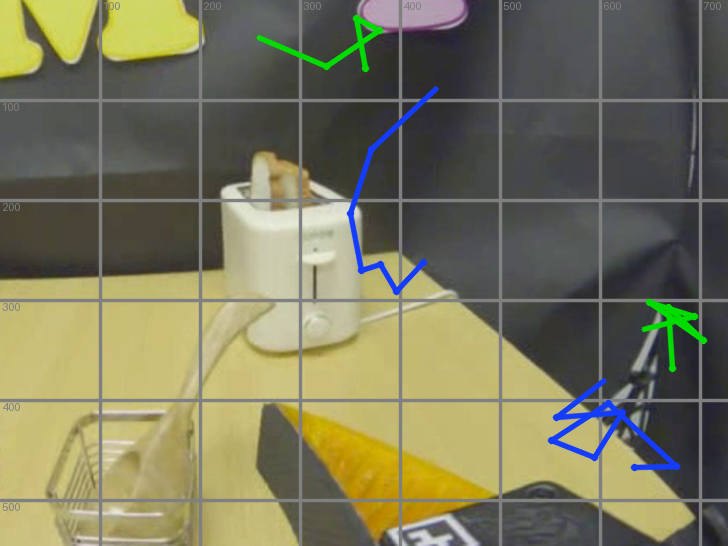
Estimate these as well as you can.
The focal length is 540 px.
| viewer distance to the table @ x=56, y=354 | 51.0 centimeters |
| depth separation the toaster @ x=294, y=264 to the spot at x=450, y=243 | 30.2 centimeters |
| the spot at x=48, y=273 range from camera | 71.9 centimeters |
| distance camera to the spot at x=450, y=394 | 49.2 centimeters |
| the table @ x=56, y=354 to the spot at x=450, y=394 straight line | 41.5 centimeters |
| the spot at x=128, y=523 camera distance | 23.3 centimeters |
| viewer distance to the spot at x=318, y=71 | 67.0 centimeters |
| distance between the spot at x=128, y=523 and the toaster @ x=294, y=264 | 32.9 centimeters |
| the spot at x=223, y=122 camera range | 67.5 centimeters |
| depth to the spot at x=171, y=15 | 60.5 centimeters |
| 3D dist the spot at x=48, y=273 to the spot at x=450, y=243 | 62.5 centimeters |
